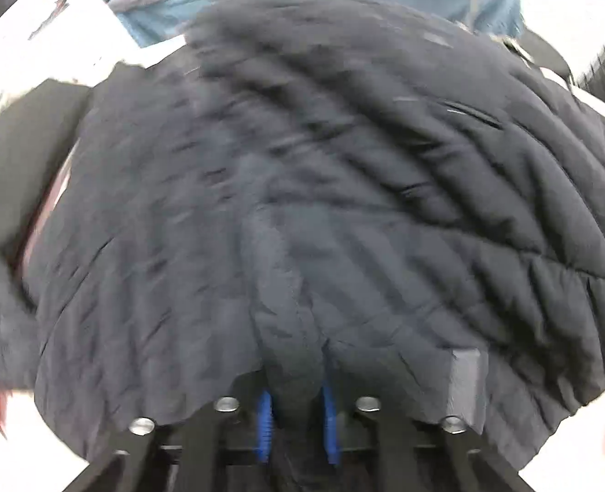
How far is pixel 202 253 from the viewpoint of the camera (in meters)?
0.131

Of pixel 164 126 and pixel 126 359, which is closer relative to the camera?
pixel 126 359

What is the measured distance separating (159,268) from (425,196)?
135mm

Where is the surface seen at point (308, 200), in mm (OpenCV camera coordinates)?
(3, -21, 130)

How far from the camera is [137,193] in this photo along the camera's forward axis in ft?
0.485

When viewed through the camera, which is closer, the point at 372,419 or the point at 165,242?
the point at 372,419

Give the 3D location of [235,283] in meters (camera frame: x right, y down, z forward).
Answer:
(-0.030, 0.017, 0.125)

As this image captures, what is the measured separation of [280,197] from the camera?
131 millimetres

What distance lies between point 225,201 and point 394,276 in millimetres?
88

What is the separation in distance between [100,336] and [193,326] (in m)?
0.065

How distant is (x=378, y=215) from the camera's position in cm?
12.6

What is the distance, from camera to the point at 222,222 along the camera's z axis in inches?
5.23

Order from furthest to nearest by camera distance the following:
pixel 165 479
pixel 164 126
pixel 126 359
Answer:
pixel 164 126 → pixel 126 359 → pixel 165 479

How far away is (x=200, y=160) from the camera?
147 millimetres

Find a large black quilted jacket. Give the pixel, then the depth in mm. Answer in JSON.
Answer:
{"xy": [299, 175], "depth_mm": 131}

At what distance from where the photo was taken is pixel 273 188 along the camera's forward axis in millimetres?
132

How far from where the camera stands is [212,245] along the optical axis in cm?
13.1

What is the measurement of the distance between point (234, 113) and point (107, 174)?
9.9 centimetres
